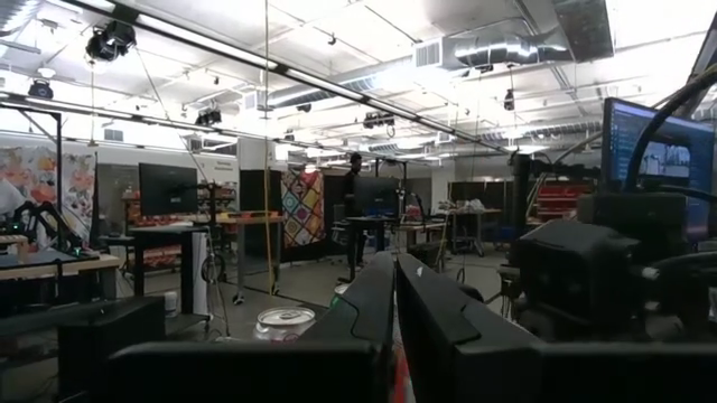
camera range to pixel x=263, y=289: 447.8 centimeters.
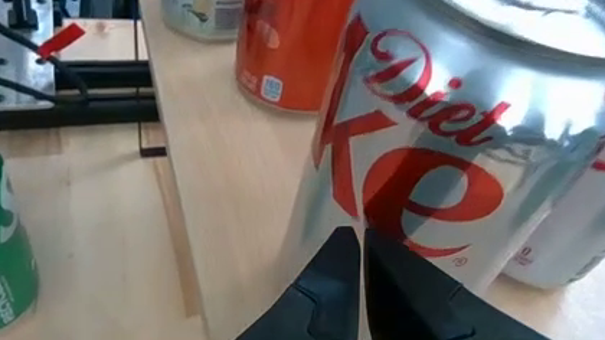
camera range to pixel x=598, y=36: 9.7 centimeters.
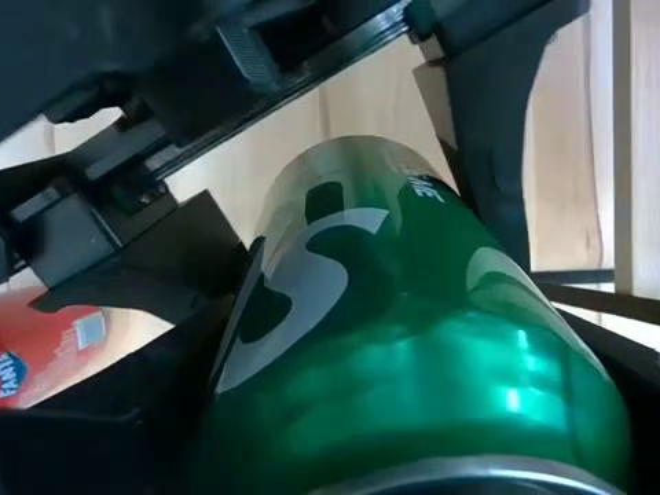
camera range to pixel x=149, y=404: 6.2 centimeters.
